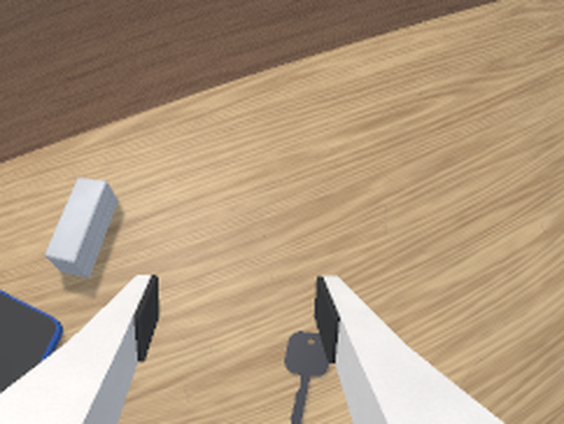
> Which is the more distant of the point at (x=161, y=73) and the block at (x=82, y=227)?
The point at (x=161, y=73).
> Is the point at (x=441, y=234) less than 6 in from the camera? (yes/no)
No.
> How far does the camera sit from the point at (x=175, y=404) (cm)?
~25.6 cm.
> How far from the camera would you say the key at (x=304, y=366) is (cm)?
~26.3 cm.
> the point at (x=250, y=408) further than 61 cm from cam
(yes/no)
No.
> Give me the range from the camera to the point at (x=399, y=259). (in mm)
~298 mm.
